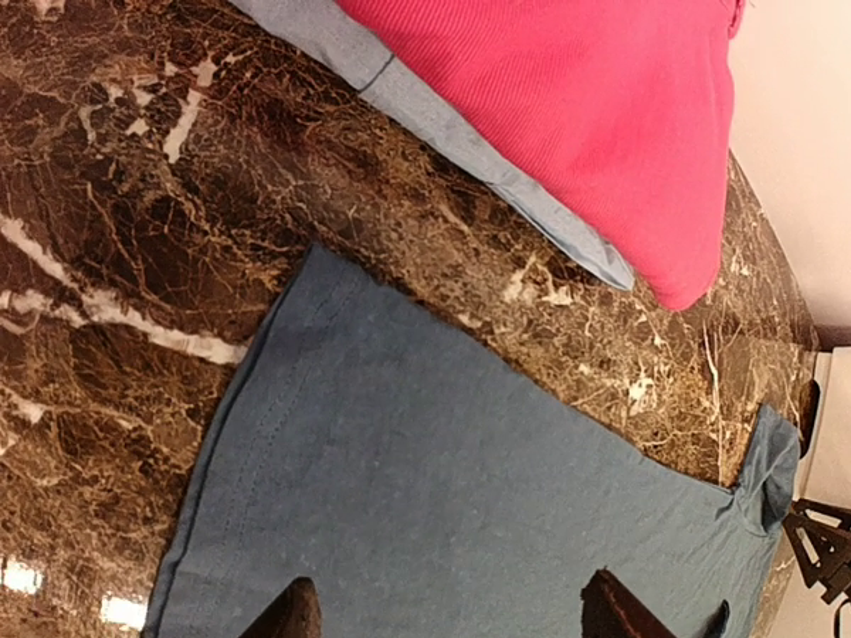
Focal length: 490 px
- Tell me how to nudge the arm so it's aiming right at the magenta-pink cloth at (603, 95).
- 55mm to the right, then 106mm up
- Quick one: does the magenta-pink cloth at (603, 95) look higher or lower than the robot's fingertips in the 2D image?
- higher
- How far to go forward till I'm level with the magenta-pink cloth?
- 115mm
